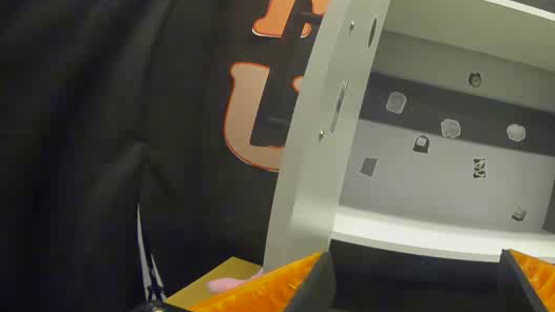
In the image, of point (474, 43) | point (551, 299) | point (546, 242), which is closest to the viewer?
point (551, 299)

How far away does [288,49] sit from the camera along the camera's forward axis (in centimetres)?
93.5

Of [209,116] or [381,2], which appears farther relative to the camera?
[209,116]

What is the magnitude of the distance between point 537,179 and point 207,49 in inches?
39.94

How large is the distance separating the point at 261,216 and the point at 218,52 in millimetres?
574

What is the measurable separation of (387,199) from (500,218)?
269 mm

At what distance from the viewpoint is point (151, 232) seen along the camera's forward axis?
1.07 metres

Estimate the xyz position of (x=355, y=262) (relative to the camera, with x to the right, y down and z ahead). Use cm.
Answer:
(15.6, 28.4, 73.9)

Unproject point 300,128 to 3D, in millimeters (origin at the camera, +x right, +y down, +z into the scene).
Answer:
(15, -21, 224)

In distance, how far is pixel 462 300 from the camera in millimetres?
626

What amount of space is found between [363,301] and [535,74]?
705 millimetres

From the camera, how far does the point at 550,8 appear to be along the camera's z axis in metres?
0.51

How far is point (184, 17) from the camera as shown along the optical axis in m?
1.00

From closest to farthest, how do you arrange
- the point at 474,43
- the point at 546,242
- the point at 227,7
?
the point at 546,242 → the point at 474,43 → the point at 227,7

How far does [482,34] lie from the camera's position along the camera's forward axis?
52.4 cm

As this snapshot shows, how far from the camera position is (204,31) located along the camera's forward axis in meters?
1.00

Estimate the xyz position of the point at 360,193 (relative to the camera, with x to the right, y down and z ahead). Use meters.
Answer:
(0.174, 0.093, 0.713)

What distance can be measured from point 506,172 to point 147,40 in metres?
1.05

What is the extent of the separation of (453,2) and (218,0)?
78.6 cm

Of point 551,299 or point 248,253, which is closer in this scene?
point 551,299

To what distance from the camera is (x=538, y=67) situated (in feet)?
1.89

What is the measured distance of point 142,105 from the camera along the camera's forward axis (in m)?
0.97

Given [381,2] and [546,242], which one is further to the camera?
[546,242]
